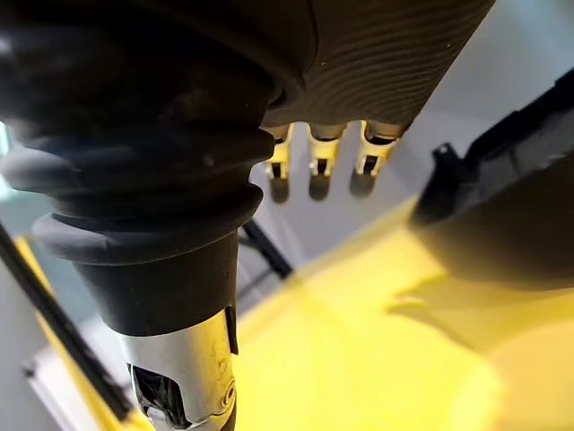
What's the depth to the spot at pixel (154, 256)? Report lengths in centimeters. about 6.1 centimeters
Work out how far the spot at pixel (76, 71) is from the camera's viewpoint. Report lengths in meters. about 0.042 meters
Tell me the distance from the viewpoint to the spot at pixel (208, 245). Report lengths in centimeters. about 7.1 centimeters
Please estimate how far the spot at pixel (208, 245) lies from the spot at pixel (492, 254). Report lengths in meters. about 0.196 meters
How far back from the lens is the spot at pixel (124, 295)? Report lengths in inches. about 2.8 inches
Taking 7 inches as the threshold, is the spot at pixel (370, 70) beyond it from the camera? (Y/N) N
